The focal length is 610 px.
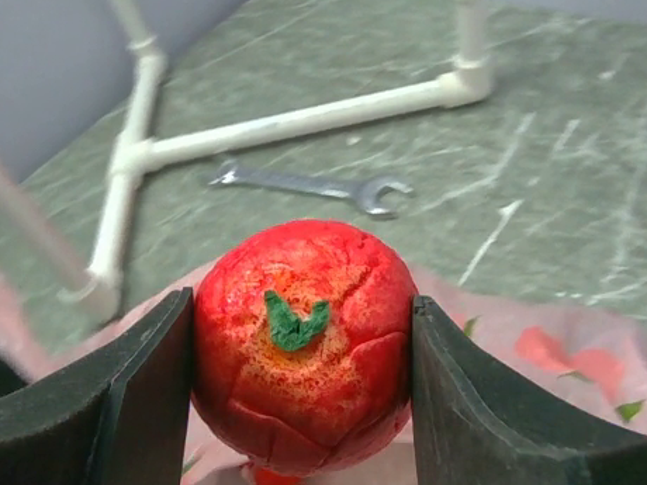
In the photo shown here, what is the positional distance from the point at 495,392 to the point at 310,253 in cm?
5.7

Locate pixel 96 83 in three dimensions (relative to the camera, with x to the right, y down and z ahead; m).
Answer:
(-0.285, -0.199, 0.761)

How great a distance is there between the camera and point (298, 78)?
0.701m

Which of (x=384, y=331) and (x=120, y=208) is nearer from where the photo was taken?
(x=384, y=331)

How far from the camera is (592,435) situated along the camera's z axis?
2.70 inches

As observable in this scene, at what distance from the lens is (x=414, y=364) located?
0.135 m

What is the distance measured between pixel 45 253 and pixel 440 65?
1.428 feet

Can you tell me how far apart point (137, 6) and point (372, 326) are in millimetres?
700

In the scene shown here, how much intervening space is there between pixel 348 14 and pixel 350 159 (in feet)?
0.884

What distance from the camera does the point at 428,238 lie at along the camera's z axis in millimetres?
508

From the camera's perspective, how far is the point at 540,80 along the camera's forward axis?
1.965ft

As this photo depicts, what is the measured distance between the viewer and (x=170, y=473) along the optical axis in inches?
4.69

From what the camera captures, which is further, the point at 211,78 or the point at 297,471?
the point at 211,78

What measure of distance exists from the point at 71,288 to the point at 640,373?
41.0 cm

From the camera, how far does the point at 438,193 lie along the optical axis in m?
0.537

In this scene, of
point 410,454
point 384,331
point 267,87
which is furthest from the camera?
point 267,87

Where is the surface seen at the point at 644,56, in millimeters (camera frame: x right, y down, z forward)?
(313, -181, 584)

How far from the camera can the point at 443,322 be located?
0.123m

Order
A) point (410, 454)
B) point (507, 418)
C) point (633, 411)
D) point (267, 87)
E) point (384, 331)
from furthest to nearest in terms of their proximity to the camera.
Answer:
1. point (267, 87)
2. point (410, 454)
3. point (633, 411)
4. point (384, 331)
5. point (507, 418)

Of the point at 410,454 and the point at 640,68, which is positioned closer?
the point at 410,454

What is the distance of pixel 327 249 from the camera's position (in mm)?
135

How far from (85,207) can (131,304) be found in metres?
0.163

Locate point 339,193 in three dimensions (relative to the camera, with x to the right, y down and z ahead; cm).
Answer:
(1.5, -4.6, 56.2)
